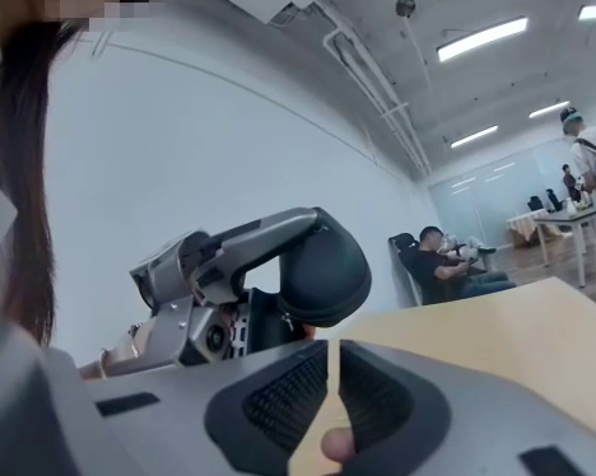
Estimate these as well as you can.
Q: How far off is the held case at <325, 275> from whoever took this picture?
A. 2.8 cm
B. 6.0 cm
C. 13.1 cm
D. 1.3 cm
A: C. 13.1 cm
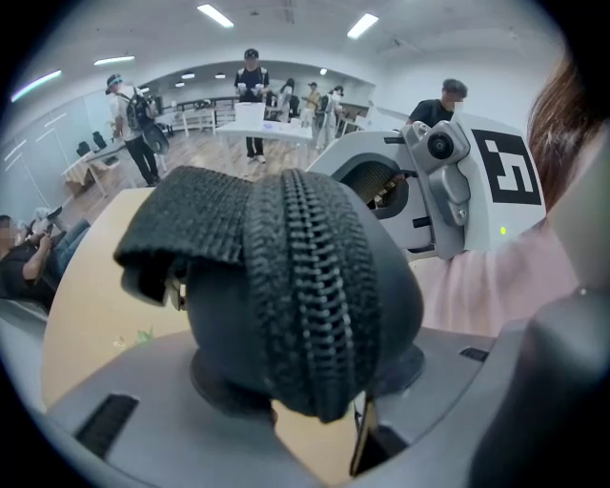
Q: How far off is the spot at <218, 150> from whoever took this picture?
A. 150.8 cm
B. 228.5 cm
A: B. 228.5 cm
